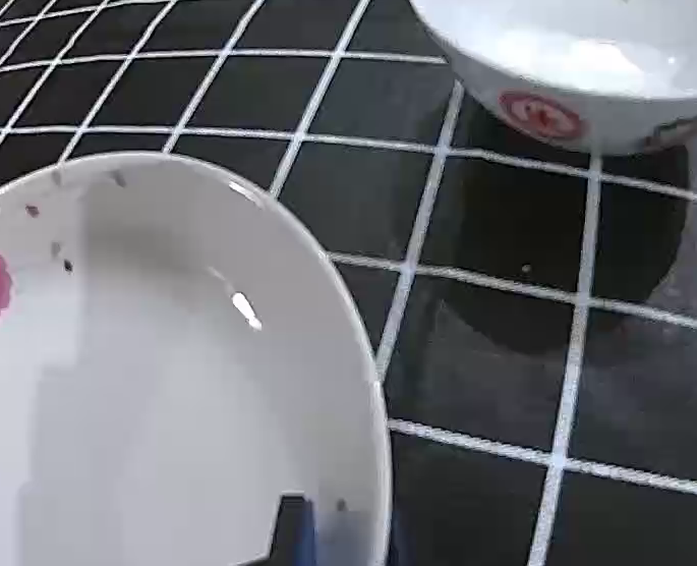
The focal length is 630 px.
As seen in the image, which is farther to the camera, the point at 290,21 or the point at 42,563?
the point at 290,21

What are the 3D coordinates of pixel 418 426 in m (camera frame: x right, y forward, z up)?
(0.018, 0.154, -0.036)

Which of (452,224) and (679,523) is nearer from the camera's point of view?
(679,523)

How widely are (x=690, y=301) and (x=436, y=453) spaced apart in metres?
0.085

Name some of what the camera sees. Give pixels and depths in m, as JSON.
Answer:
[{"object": "decorated white bowl", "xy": [595, 20], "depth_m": 0.199}]

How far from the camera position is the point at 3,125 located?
0.852ft

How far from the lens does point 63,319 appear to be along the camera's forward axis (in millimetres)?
167

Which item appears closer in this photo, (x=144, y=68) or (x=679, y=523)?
(x=679, y=523)

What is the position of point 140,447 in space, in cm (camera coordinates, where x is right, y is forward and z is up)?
(-5.2, 14.7, -4.0)

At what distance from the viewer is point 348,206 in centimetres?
19.4

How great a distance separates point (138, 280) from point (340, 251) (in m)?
0.059

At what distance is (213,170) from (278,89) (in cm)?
9.5

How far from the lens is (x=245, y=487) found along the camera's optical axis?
13.1 centimetres

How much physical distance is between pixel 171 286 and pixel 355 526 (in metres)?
0.083

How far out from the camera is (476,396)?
15.5 cm

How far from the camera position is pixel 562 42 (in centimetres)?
20.0

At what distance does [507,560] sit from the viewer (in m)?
0.133

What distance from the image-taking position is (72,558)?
14.0cm
